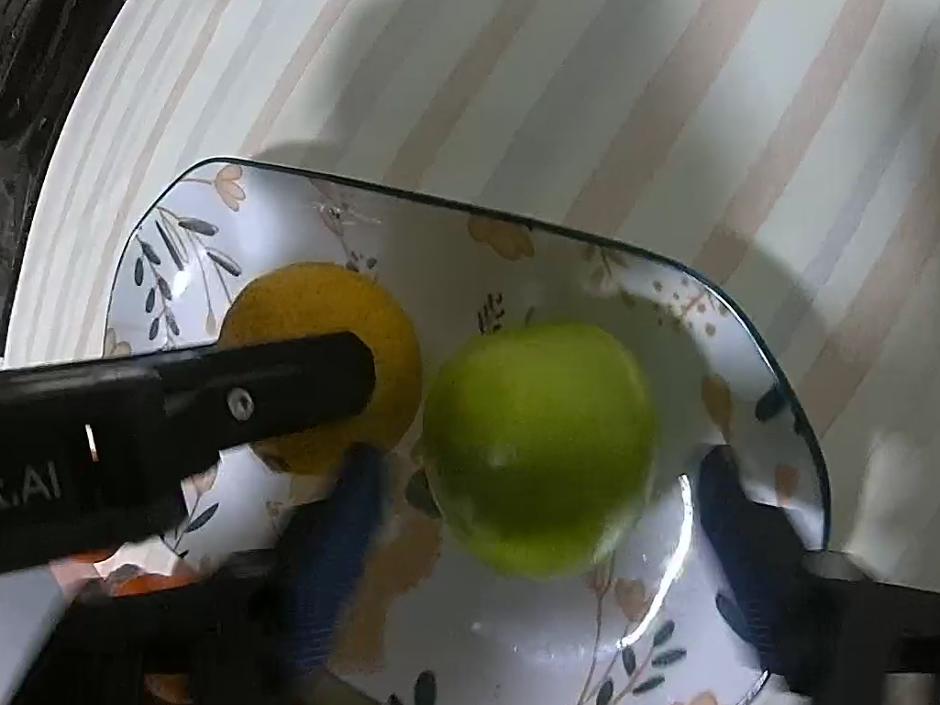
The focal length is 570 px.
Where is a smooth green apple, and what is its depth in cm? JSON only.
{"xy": [541, 446], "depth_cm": 10.3}
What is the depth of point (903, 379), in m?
0.132
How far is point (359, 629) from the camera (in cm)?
16.5
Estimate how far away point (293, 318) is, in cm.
12.6
